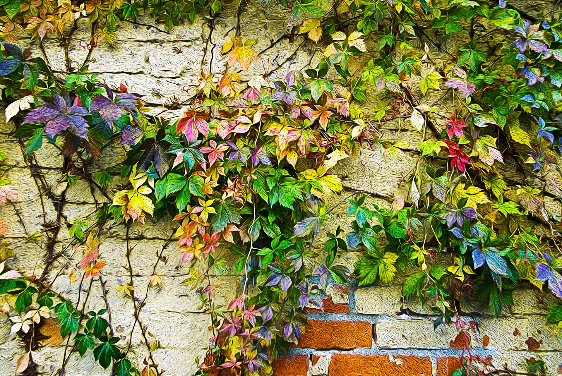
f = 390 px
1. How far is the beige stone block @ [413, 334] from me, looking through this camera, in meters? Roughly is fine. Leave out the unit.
0.83
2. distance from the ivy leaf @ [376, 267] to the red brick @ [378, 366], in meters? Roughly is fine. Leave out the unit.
0.21
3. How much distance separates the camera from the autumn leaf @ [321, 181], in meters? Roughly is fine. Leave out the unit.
0.83
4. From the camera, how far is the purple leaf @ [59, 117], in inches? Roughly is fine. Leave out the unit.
31
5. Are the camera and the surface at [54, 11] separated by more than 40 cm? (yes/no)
yes
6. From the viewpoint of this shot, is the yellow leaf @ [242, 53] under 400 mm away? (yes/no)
no
